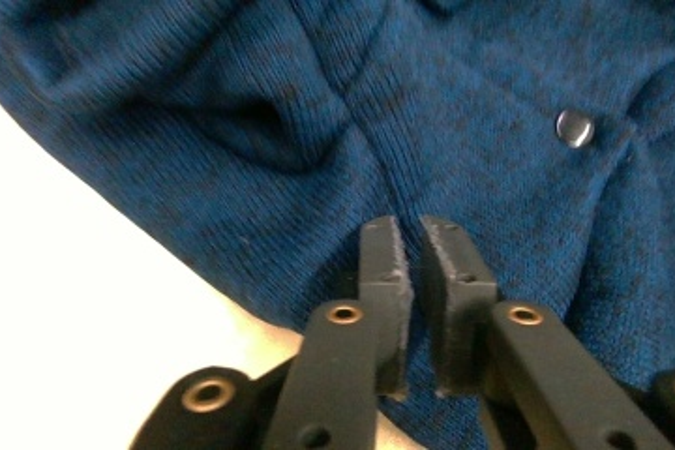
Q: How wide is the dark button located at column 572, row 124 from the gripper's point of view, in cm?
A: I'd estimate 1.1 cm.
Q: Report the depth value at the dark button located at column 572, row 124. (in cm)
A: Approximately 11.9 cm.
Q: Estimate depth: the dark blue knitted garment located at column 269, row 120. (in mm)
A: Maybe 94 mm.
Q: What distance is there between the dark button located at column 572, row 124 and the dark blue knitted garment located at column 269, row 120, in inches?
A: I get 3.4 in.
